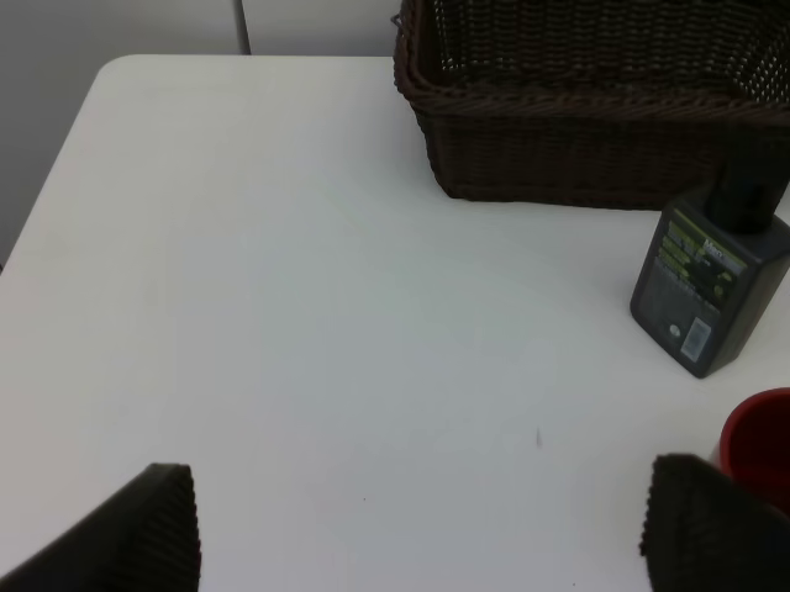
Is the dark green bottle seen at (710, 278) less than 0.15 metres from the gripper's fingertips?
(A) No (B) Yes
Answer: (A) No
